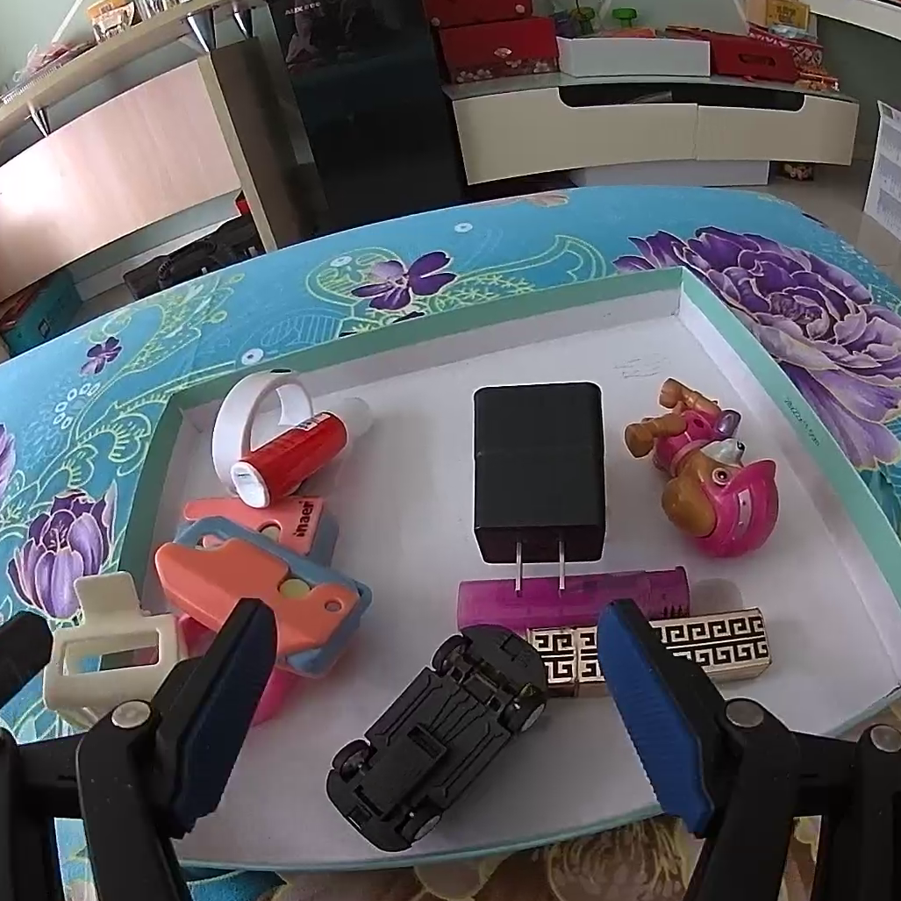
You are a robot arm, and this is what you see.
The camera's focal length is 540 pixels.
> Working up from the photo's lower edge, would the black toy car be met sooner than the black plug charger?
yes
> From this camera angle, which side of the black toy car should you search to find the black plug charger: right or left?
right
> If the robot exchanged the positions of the black plug charger and the black toy car, would the black plug charger appear on the left or right of the black toy car?
left
> Compared with the black plug charger, does the black toy car have more room between it and the photo's top edge?
yes
